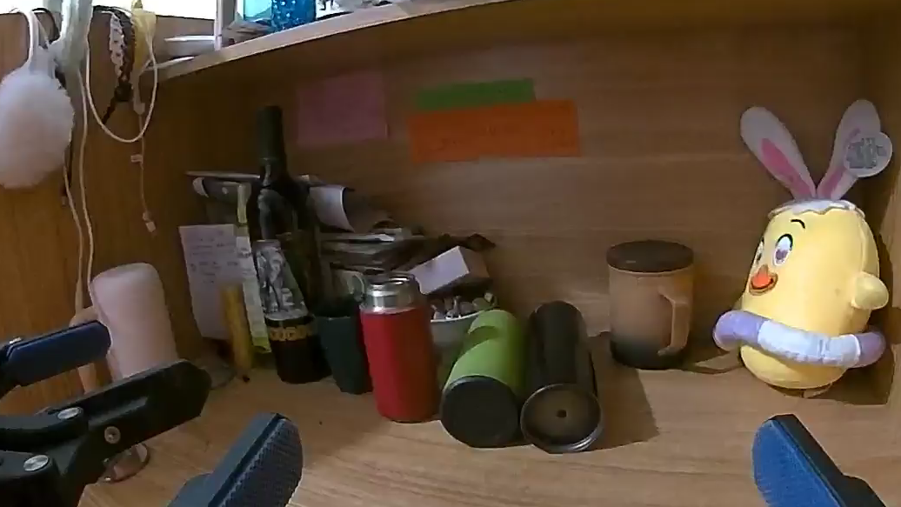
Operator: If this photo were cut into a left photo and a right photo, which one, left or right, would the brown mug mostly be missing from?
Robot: left
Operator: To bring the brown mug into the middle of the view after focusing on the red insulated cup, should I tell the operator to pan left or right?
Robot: right
